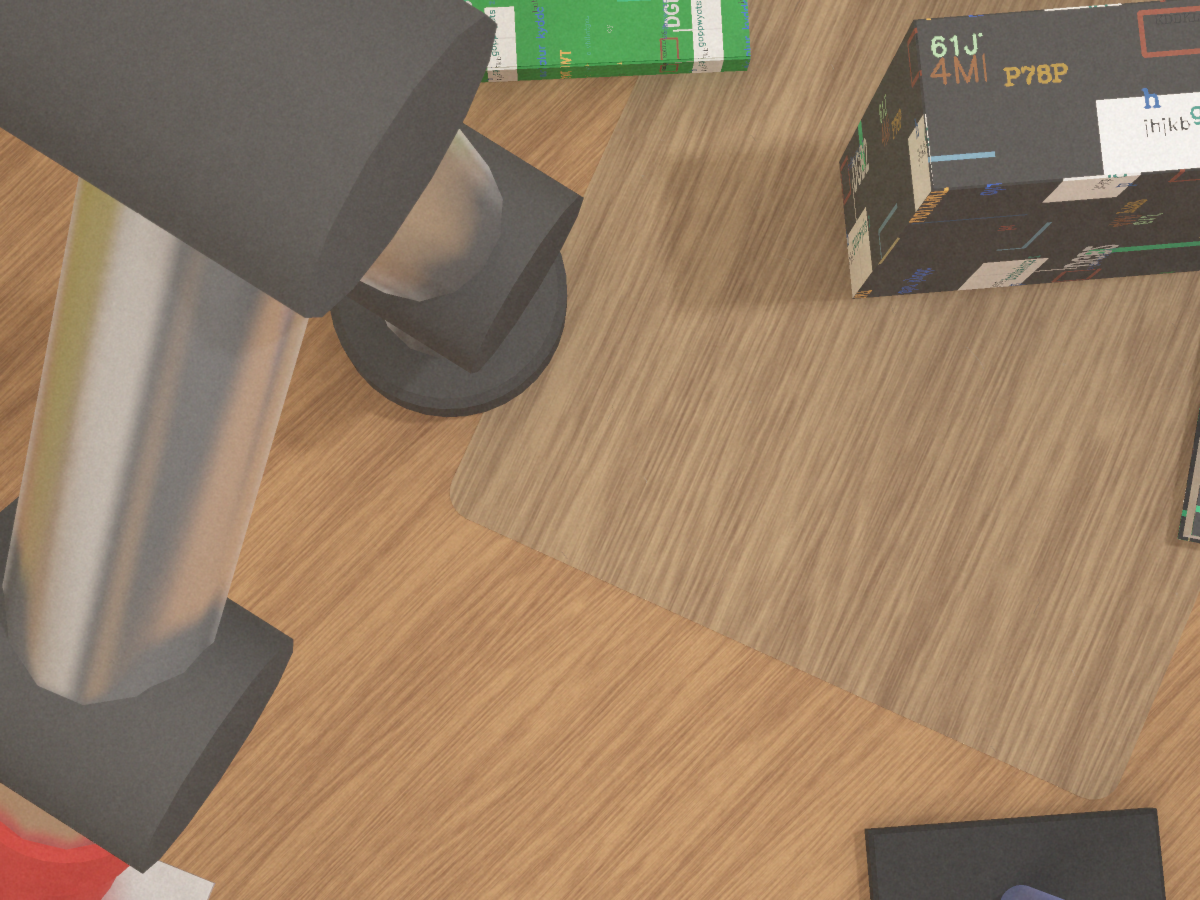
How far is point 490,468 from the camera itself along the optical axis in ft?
3.224

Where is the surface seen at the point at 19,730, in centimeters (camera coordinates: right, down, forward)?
(-15.5, 7.5, 60.6)

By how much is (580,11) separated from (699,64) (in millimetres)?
57

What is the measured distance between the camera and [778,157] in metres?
1.001

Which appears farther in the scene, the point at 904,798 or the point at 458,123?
the point at 904,798

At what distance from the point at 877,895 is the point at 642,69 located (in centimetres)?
37.0

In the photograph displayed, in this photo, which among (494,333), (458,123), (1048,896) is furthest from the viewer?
(1048,896)

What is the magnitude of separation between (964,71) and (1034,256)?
156mm

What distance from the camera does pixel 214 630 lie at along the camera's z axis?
0.610m

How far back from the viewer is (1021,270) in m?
0.959

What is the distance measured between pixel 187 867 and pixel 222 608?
1.274 ft

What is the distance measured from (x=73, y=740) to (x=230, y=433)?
0.381ft

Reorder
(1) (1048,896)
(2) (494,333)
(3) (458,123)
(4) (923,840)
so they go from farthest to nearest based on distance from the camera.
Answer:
(4) (923,840), (1) (1048,896), (2) (494,333), (3) (458,123)

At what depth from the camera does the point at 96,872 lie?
707 millimetres

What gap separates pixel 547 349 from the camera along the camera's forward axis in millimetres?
956

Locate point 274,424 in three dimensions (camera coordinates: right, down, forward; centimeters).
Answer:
(-8.0, -0.6, 55.5)

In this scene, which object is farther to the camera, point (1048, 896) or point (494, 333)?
point (1048, 896)

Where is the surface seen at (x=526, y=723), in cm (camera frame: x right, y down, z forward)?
(-3.1, 11.7, 97.1)

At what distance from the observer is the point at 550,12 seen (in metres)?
0.986

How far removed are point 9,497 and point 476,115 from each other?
0.262 m

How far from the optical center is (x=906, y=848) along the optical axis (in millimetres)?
954

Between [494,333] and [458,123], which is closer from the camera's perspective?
[458,123]

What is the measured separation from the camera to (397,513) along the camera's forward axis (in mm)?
980
